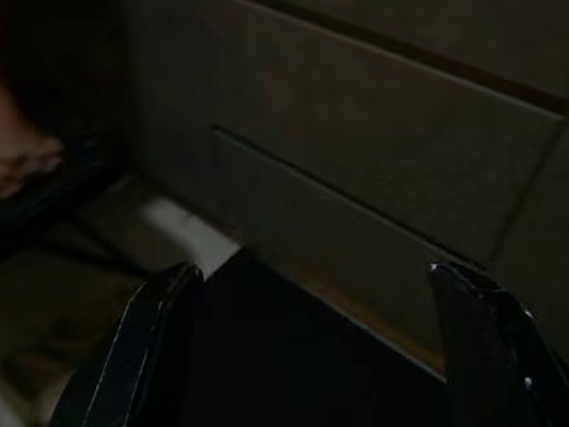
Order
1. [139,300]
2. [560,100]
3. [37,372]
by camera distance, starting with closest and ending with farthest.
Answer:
1. [139,300]
2. [560,100]
3. [37,372]

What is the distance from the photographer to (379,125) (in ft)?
1.98

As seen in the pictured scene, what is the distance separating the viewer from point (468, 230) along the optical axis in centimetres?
61.8

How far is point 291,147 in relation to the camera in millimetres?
740

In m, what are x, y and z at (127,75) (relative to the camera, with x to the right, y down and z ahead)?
(-0.273, -0.240, 0.890)

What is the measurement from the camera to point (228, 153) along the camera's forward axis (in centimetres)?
85.1

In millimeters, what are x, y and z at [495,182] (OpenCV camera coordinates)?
(224, -33, 550)

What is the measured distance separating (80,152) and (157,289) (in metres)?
0.69

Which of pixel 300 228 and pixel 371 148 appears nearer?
pixel 371 148

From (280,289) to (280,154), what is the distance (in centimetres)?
28.4

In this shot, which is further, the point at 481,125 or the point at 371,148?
the point at 371,148

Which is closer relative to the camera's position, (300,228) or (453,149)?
(453,149)

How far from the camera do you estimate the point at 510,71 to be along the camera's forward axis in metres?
0.47

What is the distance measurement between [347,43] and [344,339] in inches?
19.75

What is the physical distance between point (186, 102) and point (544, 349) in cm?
81.2

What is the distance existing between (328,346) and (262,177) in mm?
302

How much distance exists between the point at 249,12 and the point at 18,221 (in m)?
0.39

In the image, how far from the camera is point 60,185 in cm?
67.7

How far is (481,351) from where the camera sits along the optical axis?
84mm

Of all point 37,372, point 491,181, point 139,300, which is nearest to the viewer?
point 139,300

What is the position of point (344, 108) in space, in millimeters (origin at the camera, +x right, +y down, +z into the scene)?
(72, -128, 623)

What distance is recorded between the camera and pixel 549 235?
54.8cm

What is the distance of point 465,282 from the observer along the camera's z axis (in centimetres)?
9.3
